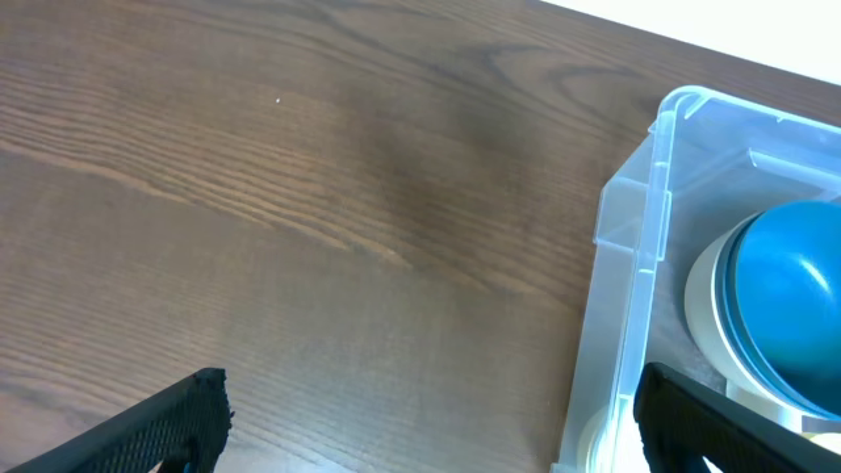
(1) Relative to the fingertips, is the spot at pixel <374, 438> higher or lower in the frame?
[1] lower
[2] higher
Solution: [1]
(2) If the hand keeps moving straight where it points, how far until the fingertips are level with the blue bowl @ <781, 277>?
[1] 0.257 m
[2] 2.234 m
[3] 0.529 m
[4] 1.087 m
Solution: [1]
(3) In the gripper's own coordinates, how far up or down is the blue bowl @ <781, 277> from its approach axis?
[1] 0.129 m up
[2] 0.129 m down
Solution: [2]
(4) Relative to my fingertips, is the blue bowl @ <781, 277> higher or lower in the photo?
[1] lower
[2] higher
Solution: [2]
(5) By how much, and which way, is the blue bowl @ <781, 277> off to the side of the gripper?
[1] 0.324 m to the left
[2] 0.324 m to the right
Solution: [2]
